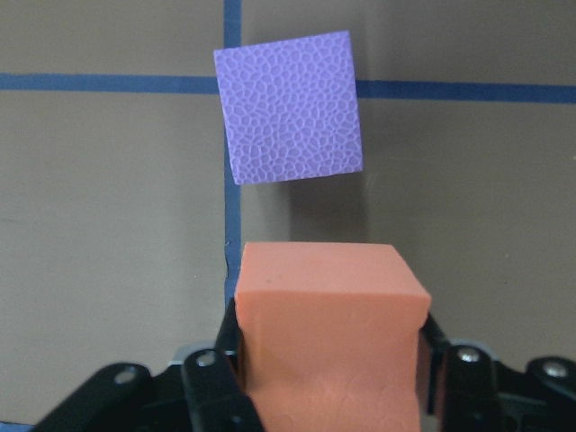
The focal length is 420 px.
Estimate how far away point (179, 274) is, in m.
0.27
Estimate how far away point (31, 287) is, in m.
0.28
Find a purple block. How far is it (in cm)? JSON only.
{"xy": [289, 99], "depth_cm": 17.9}
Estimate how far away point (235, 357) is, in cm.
12.0
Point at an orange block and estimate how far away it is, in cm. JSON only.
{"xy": [333, 314], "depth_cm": 12.8}
